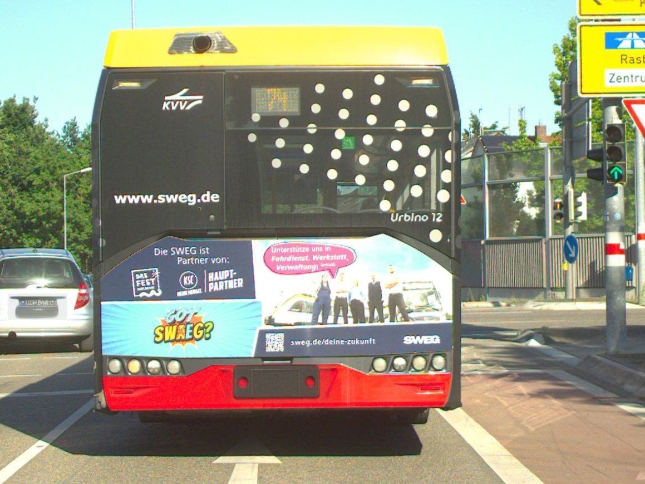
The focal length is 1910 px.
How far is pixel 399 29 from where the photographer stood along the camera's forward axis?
12.9 m

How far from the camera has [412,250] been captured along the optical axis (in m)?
12.8

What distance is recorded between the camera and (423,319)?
41.9ft

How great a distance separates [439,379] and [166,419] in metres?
2.21

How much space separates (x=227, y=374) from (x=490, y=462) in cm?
207

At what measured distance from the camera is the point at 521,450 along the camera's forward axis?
1434 centimetres

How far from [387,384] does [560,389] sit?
7.44 meters

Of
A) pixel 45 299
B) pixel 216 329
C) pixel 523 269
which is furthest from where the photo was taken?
pixel 523 269

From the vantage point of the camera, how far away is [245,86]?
12718mm

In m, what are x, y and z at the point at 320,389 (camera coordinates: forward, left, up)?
(12.90, 0.02, -0.99)

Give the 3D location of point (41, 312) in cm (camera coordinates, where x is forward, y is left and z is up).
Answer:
(2782, 410, -102)

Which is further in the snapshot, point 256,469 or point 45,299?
point 45,299

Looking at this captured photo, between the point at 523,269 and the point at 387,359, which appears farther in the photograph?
the point at 523,269

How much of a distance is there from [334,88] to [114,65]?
1.49 m

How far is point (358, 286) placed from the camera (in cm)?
1275

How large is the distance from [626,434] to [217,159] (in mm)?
4807

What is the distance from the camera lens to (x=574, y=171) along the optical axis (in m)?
66.1

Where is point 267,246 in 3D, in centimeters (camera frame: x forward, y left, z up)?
(1275, 37, -3)

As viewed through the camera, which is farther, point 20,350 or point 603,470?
point 20,350

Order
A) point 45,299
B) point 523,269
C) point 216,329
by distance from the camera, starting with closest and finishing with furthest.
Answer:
1. point 216,329
2. point 45,299
3. point 523,269

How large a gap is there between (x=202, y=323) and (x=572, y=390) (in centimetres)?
820

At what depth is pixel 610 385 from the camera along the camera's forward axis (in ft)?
68.1

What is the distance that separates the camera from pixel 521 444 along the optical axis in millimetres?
14794
